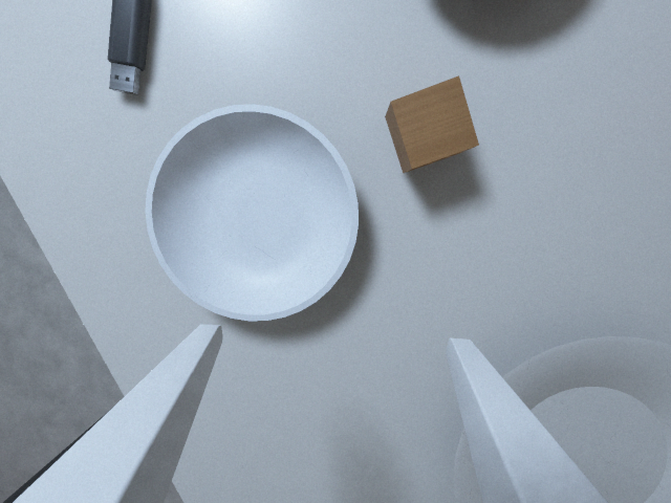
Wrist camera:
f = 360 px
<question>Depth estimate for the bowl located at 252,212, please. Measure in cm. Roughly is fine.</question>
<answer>around 18 cm</answer>
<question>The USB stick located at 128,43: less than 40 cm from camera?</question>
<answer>yes</answer>
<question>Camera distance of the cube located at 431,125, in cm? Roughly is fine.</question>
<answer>around 15 cm</answer>
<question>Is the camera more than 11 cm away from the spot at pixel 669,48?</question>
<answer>yes</answer>
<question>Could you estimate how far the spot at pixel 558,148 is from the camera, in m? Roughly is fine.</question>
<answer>around 0.17 m</answer>
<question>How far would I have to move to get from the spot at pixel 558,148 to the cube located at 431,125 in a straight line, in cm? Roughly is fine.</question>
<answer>around 7 cm</answer>
